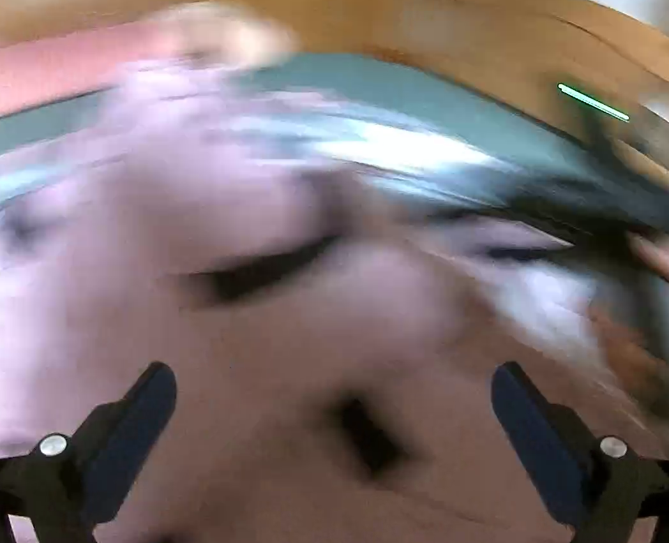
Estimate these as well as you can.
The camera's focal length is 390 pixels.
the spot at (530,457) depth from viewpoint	81 millimeters
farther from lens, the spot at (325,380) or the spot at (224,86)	the spot at (224,86)
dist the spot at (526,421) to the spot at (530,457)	10 millimeters
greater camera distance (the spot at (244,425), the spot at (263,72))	the spot at (263,72)
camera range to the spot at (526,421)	86 millimeters
